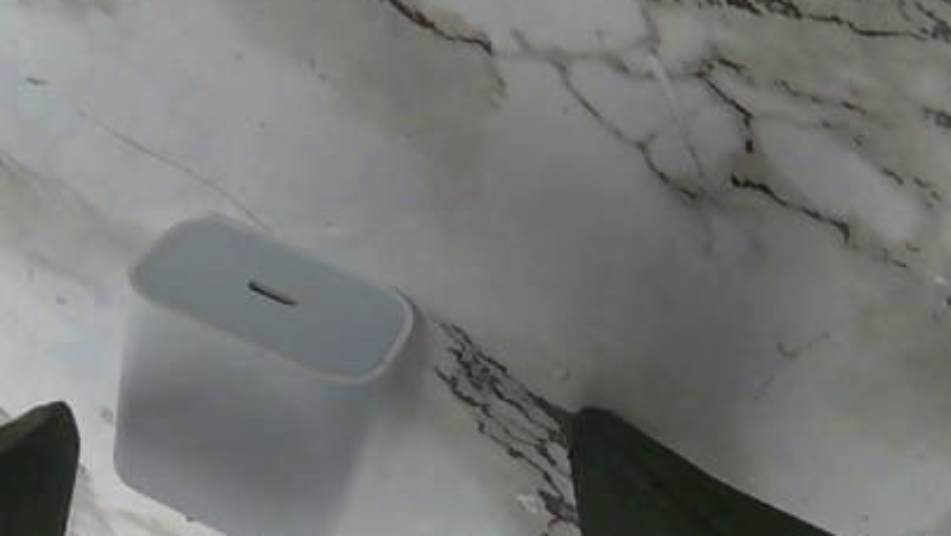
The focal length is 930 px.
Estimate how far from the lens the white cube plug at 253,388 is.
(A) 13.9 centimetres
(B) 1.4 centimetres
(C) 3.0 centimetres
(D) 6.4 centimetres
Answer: A
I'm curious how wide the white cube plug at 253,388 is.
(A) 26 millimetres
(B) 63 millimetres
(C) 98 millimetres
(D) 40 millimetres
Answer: D
